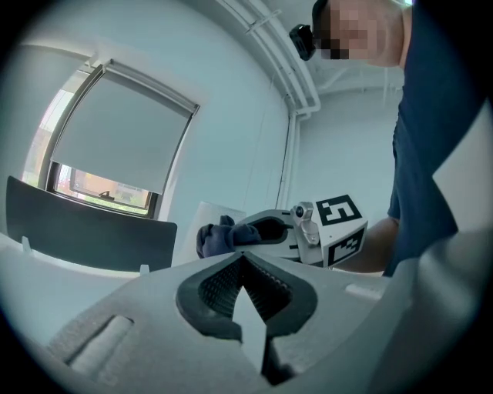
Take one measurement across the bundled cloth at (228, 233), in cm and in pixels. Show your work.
Actual size ≈ 8.0 cm
Endpoints: (196, 244), (253, 225)
Apparent size = √((253 - 196)² + (244 - 225)²) = 60 px
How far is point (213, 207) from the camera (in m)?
0.232
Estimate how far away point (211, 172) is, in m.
0.675
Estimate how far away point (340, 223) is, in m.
0.111
